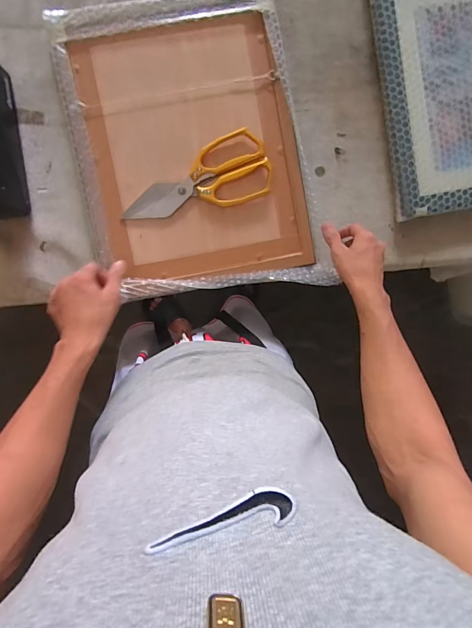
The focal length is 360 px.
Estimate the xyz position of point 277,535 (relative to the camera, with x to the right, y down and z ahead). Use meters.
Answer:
(0.020, 0.111, 0.185)

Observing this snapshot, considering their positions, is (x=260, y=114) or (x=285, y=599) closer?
(x=285, y=599)

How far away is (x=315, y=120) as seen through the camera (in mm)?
567

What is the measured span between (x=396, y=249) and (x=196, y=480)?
50.6 centimetres

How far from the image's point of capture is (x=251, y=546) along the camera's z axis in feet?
0.593

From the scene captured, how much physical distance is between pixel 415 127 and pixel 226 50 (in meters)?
0.306

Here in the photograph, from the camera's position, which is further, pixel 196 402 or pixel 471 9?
pixel 471 9

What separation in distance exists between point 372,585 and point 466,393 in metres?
1.551

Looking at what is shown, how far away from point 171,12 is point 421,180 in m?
0.441

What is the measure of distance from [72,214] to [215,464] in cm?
44.2

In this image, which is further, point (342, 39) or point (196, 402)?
point (342, 39)

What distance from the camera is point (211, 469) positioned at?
0.246m

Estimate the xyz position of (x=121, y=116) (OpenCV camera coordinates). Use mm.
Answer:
(-167, -288, 515)

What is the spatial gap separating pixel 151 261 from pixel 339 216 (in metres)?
0.306

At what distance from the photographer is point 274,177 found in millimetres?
544

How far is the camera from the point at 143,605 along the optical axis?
0.157 meters

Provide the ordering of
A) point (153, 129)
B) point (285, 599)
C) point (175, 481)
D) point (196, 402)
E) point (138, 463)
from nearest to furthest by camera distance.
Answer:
point (285, 599) → point (175, 481) → point (138, 463) → point (196, 402) → point (153, 129)

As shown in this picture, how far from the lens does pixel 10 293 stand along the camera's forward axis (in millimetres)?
543

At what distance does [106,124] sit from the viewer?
0.513 m

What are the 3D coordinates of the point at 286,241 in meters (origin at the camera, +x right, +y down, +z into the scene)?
(0.078, -0.113, 0.559)

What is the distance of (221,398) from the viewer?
33.8 cm

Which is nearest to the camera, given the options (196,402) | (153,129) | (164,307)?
(196,402)

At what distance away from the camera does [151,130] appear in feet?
1.711
